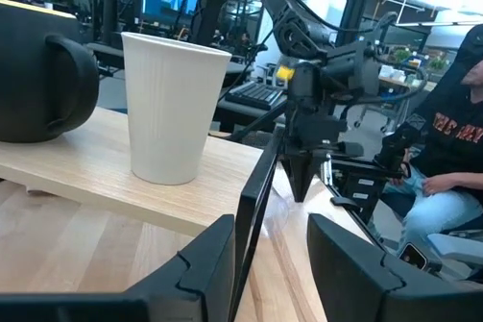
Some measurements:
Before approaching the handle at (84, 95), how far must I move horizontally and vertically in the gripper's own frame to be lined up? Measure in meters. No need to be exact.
Move 0.14 meters to the left and 0.03 meters up.

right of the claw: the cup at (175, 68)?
no

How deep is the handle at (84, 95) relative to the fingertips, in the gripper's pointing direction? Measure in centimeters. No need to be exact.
16 centimeters in the pointing direction.

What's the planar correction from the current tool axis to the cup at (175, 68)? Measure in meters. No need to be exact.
The in-plane displacement from the gripper axis to the cup at (175, 68) amounts to 0.06 meters to the left and 0.05 meters up.

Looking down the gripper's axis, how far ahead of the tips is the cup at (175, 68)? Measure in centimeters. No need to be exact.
Roughly 13 centimeters.

